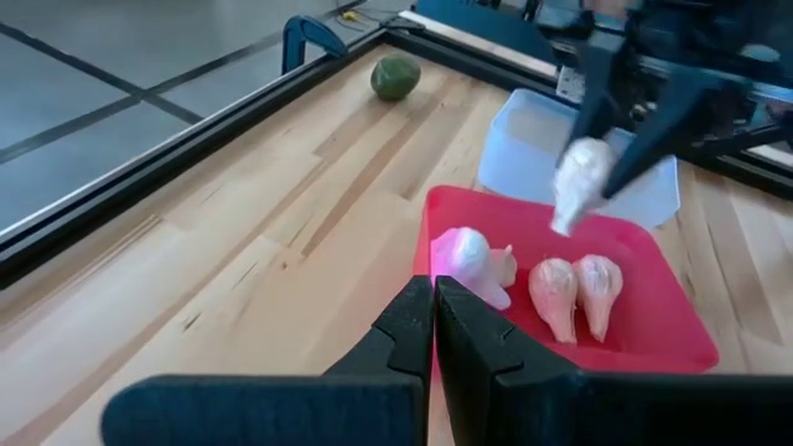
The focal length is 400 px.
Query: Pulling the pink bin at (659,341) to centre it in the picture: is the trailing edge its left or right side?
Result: right
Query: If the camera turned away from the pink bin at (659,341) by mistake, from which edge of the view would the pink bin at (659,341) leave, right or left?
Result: right
